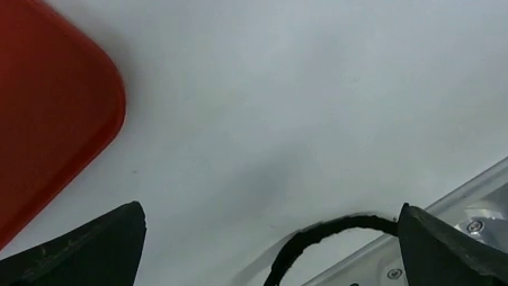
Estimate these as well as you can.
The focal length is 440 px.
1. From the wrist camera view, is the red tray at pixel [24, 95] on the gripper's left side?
yes
